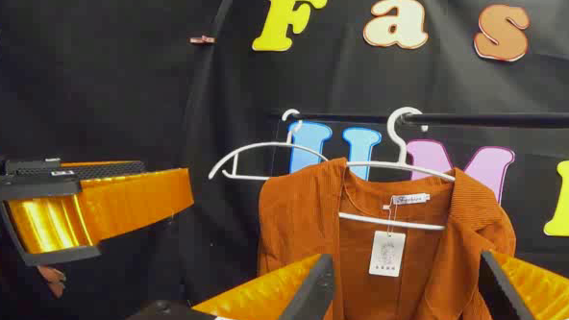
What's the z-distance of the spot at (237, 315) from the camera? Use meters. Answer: About 0.10 meters.
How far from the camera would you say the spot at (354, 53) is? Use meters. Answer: About 0.99 meters.
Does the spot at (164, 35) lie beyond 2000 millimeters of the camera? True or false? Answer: False.
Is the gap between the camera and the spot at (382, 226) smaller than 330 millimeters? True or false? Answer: False.
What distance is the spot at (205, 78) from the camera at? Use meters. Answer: About 1.20 meters.
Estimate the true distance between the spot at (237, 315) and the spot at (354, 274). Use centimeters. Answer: About 43 centimeters.
